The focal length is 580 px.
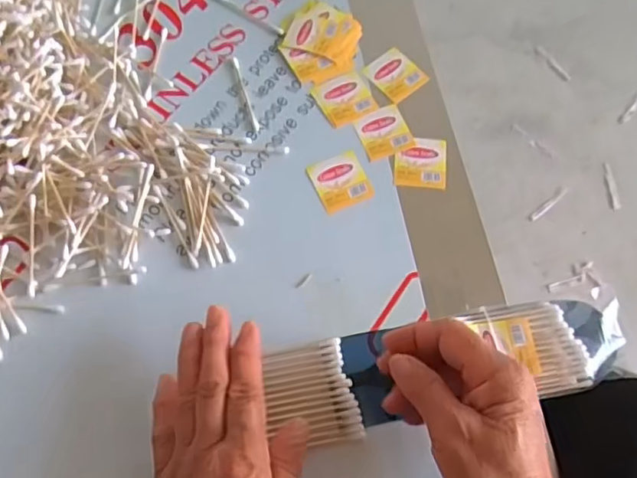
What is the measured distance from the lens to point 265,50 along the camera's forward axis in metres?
0.483

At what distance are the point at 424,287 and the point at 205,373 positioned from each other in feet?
0.538

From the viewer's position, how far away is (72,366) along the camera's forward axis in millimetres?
389

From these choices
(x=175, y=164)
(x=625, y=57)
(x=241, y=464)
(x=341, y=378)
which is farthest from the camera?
(x=625, y=57)

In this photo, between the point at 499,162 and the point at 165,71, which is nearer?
the point at 165,71

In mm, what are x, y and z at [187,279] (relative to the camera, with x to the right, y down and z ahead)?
(-92, 28, 406)

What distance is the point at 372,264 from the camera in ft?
1.361

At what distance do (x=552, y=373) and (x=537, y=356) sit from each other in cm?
1.4

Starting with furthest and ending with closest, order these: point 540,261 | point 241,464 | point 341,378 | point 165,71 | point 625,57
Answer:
point 625,57 > point 540,261 > point 165,71 > point 341,378 > point 241,464

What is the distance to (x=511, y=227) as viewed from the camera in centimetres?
92.1

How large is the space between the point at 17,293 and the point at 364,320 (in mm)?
236

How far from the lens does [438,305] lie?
0.404 metres

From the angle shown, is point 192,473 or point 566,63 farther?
point 566,63

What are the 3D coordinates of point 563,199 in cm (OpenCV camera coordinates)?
(39.1, -6.3, 92.6)

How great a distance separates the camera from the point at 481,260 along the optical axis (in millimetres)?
415

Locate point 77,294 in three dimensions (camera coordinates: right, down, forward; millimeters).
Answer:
(-165, 38, 399)

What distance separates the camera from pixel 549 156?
3.176 feet

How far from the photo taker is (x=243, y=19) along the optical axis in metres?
0.495

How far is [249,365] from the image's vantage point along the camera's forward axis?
0.335 meters

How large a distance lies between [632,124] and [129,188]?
894mm

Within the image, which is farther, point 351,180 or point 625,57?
point 625,57

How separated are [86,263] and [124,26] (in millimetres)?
210

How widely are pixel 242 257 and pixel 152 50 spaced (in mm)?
198
